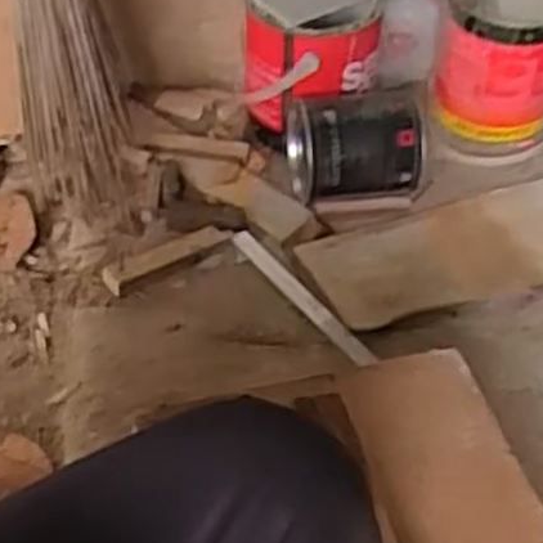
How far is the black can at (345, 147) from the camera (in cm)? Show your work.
Endpoints: (284, 147), (424, 147)
True span ≈ 15.2 cm
Apparent span = 424 - 284 = 140 px
Focal length ≈ 990 px
Depth = focal length · true span / apparent span = 990 · 15.2 / 140 = 107.5 cm
